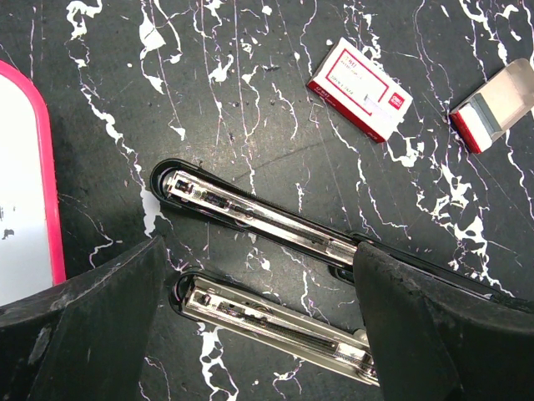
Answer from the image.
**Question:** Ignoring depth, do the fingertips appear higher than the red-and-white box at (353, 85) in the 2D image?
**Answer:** no

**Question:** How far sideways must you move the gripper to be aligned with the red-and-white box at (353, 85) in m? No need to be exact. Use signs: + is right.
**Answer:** 0.07

